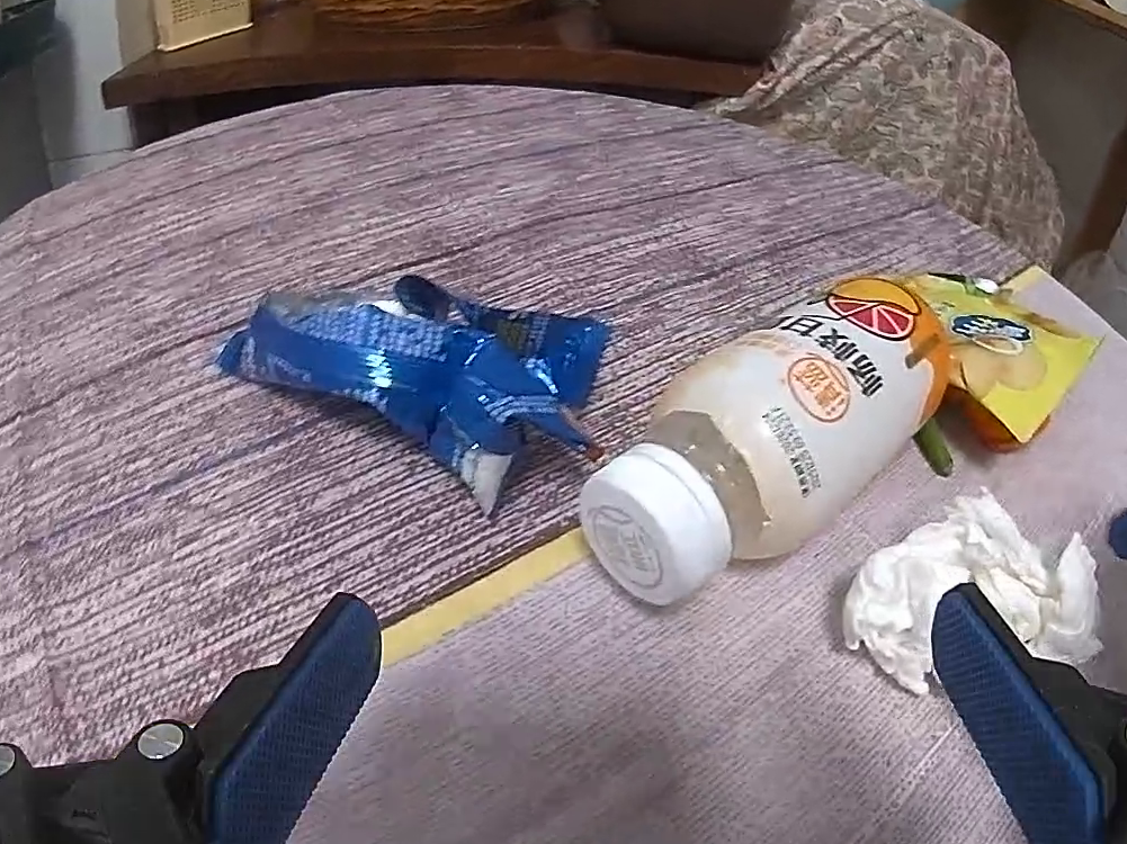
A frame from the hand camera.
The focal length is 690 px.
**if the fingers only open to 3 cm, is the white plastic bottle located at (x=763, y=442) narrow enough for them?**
Nope.

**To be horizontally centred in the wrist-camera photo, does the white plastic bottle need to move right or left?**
Left.

